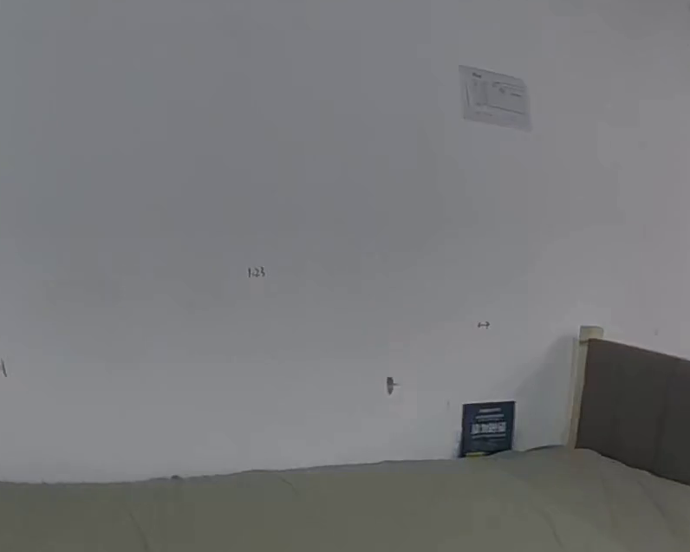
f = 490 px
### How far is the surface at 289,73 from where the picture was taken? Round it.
Roughly 118 centimeters

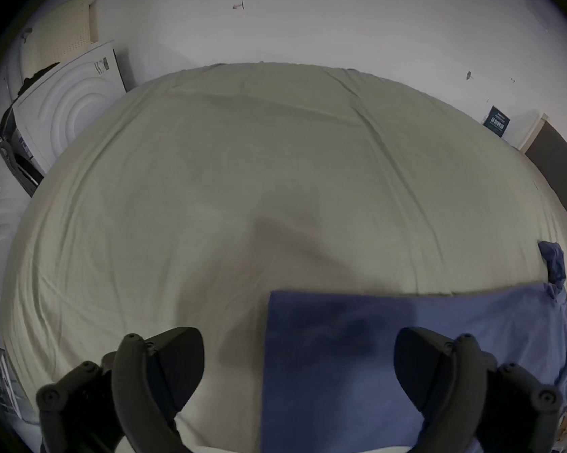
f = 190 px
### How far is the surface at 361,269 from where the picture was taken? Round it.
Roughly 11 centimeters

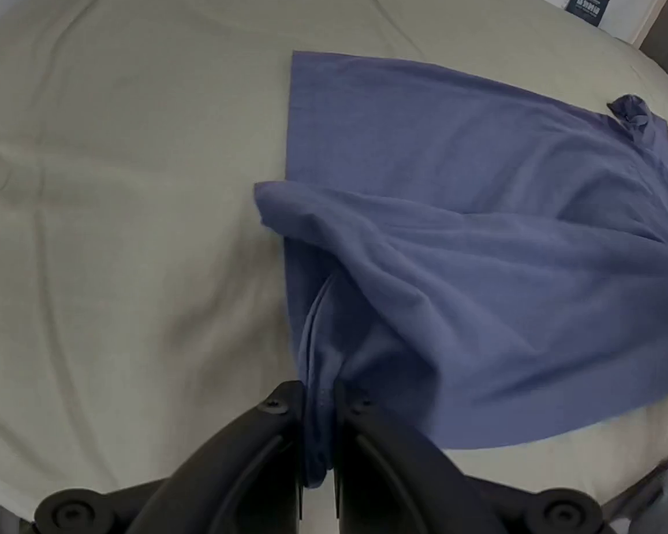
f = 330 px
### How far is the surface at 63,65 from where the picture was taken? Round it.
Roughly 24 centimeters

